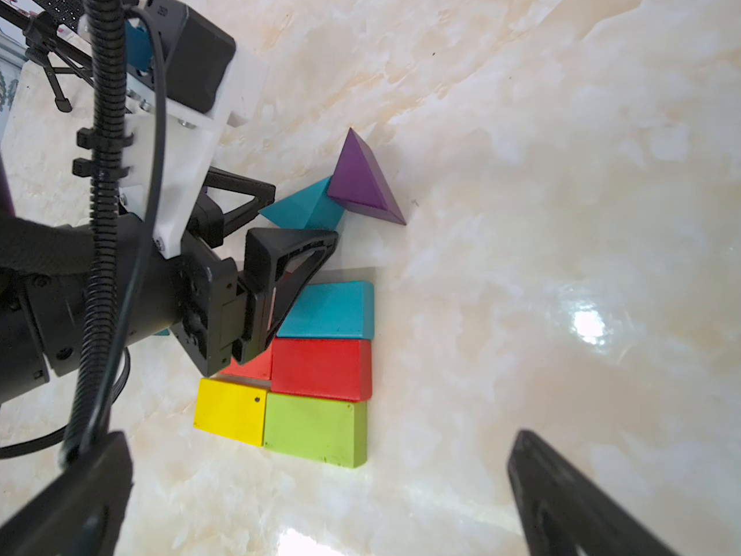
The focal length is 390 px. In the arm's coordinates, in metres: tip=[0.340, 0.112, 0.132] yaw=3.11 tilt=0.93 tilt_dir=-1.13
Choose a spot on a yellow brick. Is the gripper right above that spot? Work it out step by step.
Yellow brick: at (229, 416)
Spot straight below the gripper: (449, 419)
Error right in the picture ≈ -0.136 m
Error up in the picture ≈ -0.004 m
Picture right, in the arm's axes = (cos(yaw), sin(yaw)) = (cos(3.11), sin(3.11)) = (-1.000, 0.032)
Picture up, in the arm's axes = (-sin(yaw), cos(yaw)) = (-0.032, -1.000)
Move = error right * picture right + error up * picture up = -0.136 * (-1.000, 0.032) + (-0.004) * (-0.032, -1.000) = (0.136, 0.000) m
Goal = tip + move = (0.340, 0.112) + (0.136, 0.000) = (0.476, 0.112) m
Distance to move = sqrt(0.136^2 + 0.000^2) = 0.136 m
Lined up (within 0.02 m)? 0.136 >= 0.02, so no
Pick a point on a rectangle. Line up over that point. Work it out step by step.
Rectangle: at (321, 368)
Spot straight below the gripper: (449, 419)
Error right in the picture ≈ -0.066 m
Error up in the picture ≈ 0.023 m
Picture right, in the arm's axes = (cos(yaw), sin(yaw)) = (cos(3.11), sin(3.11)) = (-1.000, 0.032)
Picture up, in the arm's axes = (-sin(yaw), cos(yaw)) = (-0.032, -1.000)
Move = error right * picture right + error up * picture up = -0.066 * (-1.000, 0.032) + 0.023 * (-0.032, -1.000) = (0.065, -0.025) m
Goal = tip + move = (0.340, 0.112) + (0.065, -0.025) = (0.405, 0.087) m
Distance to move = sqrt(0.065^2 + (-0.025)^2) = 0.070 m
Lined up before moving (within 0.02 m)? 0.070 >= 0.02, so no
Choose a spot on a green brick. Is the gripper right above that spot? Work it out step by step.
Green brick: at (314, 428)
Spot straight below the gripper: (449, 419)
Error right in the picture ≈ -0.071 m
Error up in the picture ≈ -0.006 m
Picture right, in the arm's axes = (cos(yaw), sin(yaw)) = (cos(3.11), sin(3.11)) = (-1.000, 0.032)
Picture up, in the arm's axes = (-sin(yaw), cos(yaw)) = (-0.032, -1.000)
Move = error right * picture right + error up * picture up = -0.071 * (-1.000, 0.032) + (-0.006) * (-0.032, -1.000) = (0.071, 0.004) m
Goal = tip + move = (0.340, 0.112) + (0.071, 0.004) = (0.411, 0.116) m
Distance to move = sqrt(0.071^2 + 0.004^2) = 0.071 m
Lined up (within 0.02 m)? 0.071 >= 0.02, so no
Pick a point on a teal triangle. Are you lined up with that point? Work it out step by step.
Teal triangle: at (302, 211)
Spot straight below the gripper: (449, 419)
Error right in the picture ≈ -0.069 m
Error up in the picture ≈ 0.108 m
Picture right, in the arm's axes = (cos(yaw), sin(yaw)) = (cos(3.11), sin(3.11)) = (-1.000, 0.032)
Picture up, in the arm's axes = (-sin(yaw), cos(yaw)) = (-0.032, -1.000)
Move = error right * picture right + error up * picture up = -0.069 * (-1.000, 0.032) + 0.108 * (-0.032, -1.000) = (0.066, -0.110) m
Goal = tip + move = (0.340, 0.112) + (0.066, -0.110) = (0.406, 0.002) m
Distance to move = sqrt(0.066^2 + (-0.110)^2) = 0.128 m
Lined up (within 0.02 m)? 0.128 >= 0.02, so no
